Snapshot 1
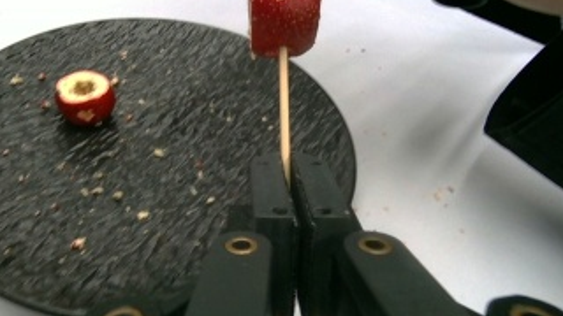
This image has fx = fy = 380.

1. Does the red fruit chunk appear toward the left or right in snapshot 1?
left
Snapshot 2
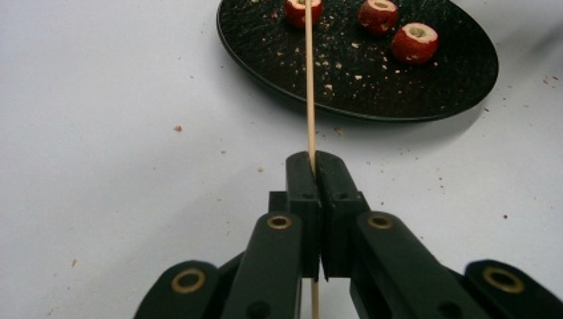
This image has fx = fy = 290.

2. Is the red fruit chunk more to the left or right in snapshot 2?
right
